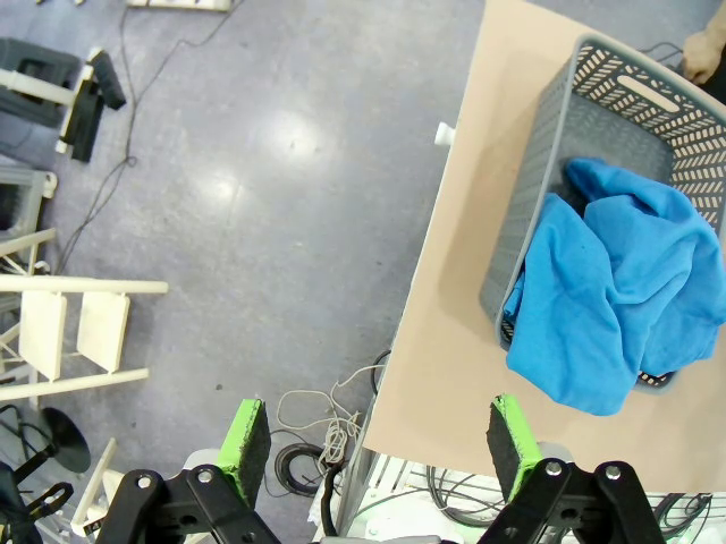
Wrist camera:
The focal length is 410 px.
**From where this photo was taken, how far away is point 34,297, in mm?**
About 1013 mm from the camera.

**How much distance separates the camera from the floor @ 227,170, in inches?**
The camera is 52.1 in from the floor @ 227,170.

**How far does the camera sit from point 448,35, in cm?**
Depth: 120.8 cm.

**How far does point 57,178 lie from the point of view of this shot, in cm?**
Looks like 138.6 cm.

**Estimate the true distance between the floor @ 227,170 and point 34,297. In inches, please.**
About 31.1 in apart.

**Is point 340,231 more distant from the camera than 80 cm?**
Yes

